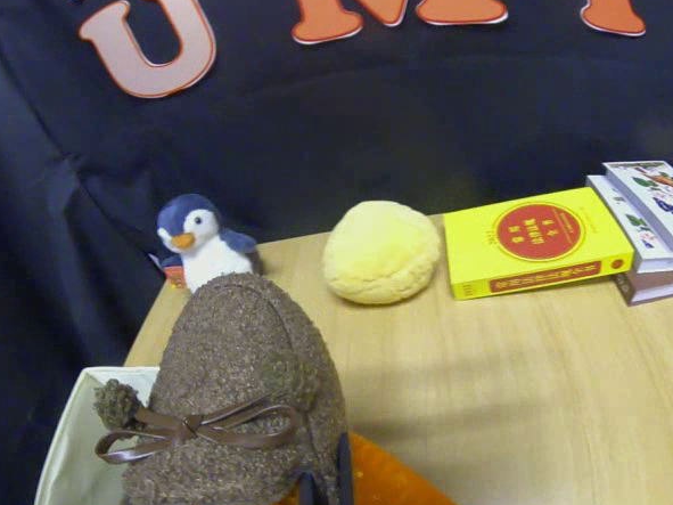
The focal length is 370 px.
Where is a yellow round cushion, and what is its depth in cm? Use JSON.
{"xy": [382, 251], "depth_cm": 47.7}
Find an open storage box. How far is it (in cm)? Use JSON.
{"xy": [73, 475], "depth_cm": 28.3}
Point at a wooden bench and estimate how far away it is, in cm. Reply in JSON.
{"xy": [614, 407], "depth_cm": 31.2}
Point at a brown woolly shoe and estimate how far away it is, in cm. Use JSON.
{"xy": [232, 397], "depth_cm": 12.6}
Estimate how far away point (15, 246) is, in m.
0.683
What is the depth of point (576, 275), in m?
0.426
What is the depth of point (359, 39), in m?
0.480
